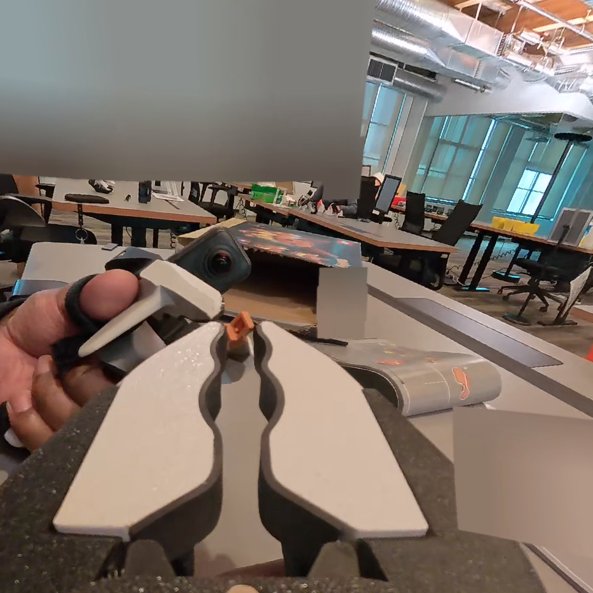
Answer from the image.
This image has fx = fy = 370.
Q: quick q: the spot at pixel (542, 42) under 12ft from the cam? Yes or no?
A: no
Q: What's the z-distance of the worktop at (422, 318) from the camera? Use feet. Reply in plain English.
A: From where the picture was taken, the worktop at (422, 318) is about 2.1ft away.
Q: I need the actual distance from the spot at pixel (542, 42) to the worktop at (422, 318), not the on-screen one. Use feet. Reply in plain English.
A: In the real scene, the spot at pixel (542, 42) and the worktop at (422, 318) are separated by 22.1ft, point to point.
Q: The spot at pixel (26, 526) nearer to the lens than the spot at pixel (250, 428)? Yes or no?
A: yes
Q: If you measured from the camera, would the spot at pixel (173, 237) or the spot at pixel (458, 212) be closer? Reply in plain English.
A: Looking at the spot at pixel (173, 237) and the spot at pixel (458, 212), what sits nearer the lens is the spot at pixel (173, 237).
